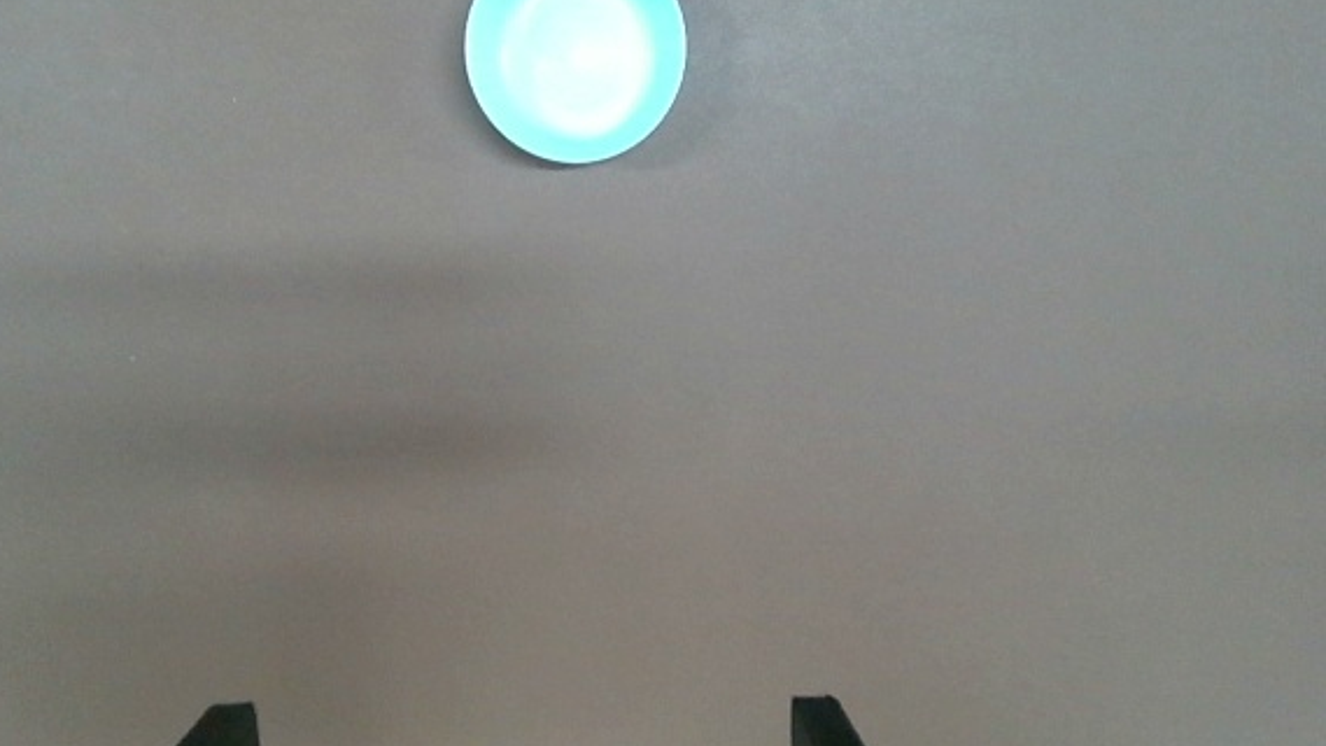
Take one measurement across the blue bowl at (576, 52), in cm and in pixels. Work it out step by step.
Physical span: about 12.4 cm
Edges: (464, 47), (686, 47)
Span in pixels = 686 - 464 = 222 px
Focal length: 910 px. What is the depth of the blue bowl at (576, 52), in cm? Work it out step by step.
Distance = focal length * physical span / span in pixels = 910 * 12.4 / 222 = 50.8 cm
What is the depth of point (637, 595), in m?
0.615
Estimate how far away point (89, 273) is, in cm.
56.2
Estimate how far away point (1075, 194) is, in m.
0.543
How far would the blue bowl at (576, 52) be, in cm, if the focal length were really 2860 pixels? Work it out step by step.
Distance = focal length * physical span / span in pixels = 2860 * 12.4 / 222 = 159.7 cm
